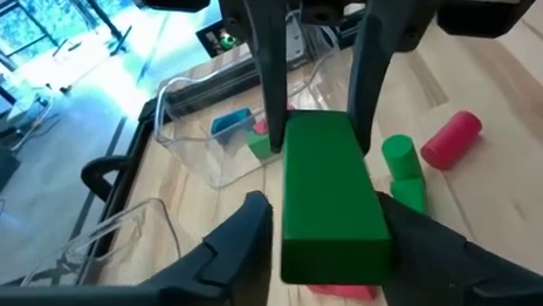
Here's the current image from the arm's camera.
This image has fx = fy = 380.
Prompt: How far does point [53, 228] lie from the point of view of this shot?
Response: about 97.4 inches

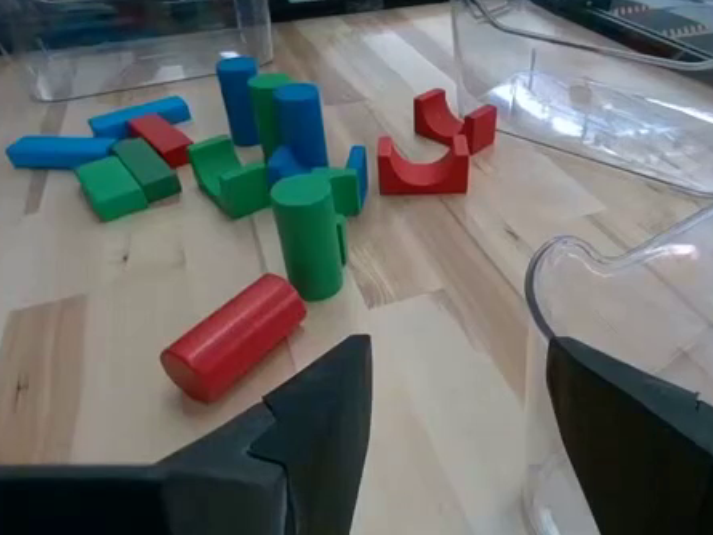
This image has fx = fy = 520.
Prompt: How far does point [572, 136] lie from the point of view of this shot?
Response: about 15.3 inches

